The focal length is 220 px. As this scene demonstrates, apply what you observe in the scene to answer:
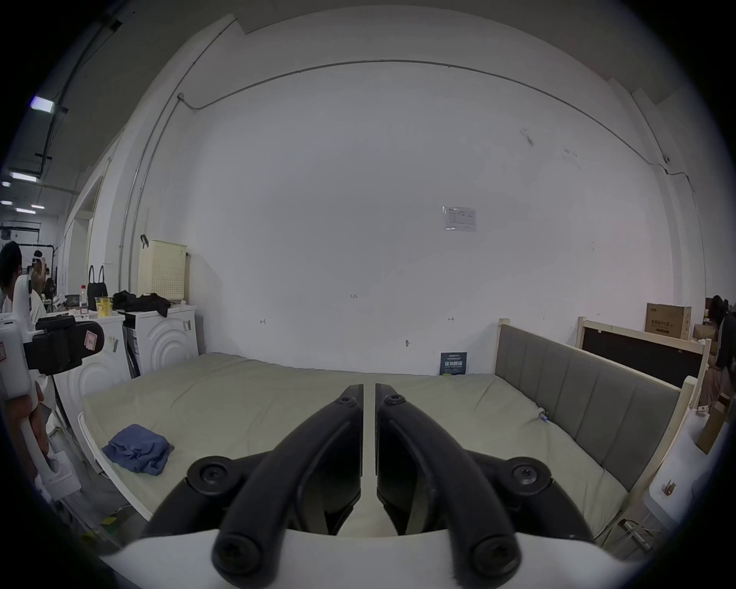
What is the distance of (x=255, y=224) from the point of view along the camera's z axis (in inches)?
54.56

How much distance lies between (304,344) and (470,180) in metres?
1.57

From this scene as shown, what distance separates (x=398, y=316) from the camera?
131.3 cm

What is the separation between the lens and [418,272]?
1296 mm

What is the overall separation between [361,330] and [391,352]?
0.24m

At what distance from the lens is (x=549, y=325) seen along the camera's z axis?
1.21 meters

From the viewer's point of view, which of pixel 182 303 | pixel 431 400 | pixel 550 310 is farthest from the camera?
pixel 182 303

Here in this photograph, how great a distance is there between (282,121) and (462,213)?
1612 millimetres

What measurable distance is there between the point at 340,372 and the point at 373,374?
0.20 meters

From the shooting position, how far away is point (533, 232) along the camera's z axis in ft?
3.96

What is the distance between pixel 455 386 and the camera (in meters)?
1.02

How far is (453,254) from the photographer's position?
1273mm

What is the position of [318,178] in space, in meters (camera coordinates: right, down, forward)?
(-0.340, -0.798, 1.334)

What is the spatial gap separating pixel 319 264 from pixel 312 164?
731 millimetres

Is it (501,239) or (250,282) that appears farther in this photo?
(250,282)

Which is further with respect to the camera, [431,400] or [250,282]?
[250,282]

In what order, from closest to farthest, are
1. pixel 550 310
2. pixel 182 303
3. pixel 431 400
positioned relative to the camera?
pixel 431 400
pixel 550 310
pixel 182 303

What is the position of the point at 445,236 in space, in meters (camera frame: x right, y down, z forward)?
(0.484, -0.367, 1.274)

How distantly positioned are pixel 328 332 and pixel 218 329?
0.93 meters

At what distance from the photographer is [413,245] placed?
1.29m

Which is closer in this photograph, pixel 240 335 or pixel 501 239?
pixel 501 239

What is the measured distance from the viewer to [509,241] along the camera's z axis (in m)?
1.23

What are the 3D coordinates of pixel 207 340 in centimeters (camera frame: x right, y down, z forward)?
(-131.9, 37.8, 145.2)
